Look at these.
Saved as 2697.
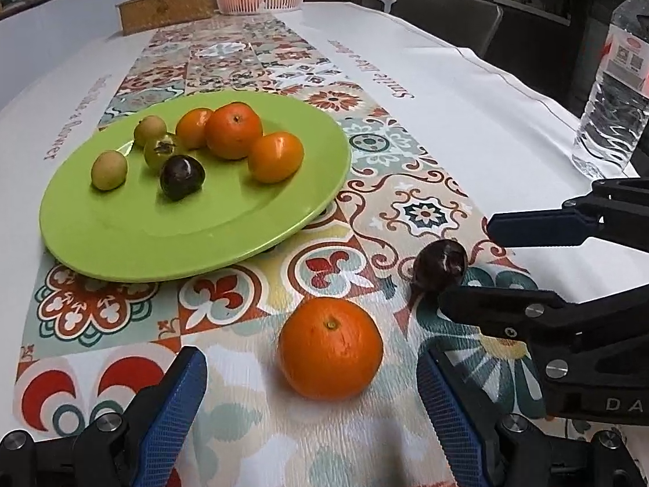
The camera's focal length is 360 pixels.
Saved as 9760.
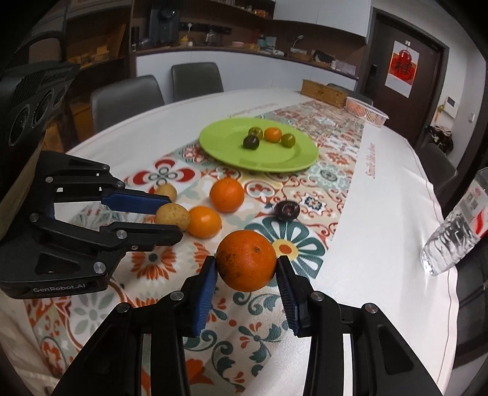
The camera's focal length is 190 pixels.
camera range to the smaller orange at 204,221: 178 millimetres.
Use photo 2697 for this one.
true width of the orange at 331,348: 39 millimetres.
